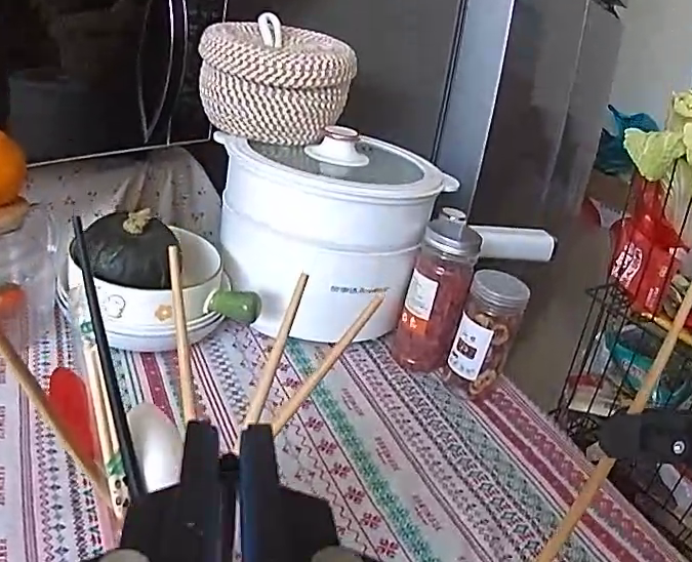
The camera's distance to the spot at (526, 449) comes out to 55.5 centimeters.
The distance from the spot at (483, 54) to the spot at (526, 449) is 48.8 centimeters.
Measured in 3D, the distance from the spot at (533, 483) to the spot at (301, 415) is 21.3 centimeters.
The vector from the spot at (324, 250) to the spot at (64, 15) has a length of 36.9 centimeters.
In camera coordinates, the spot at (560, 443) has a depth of 57.4 centimeters.
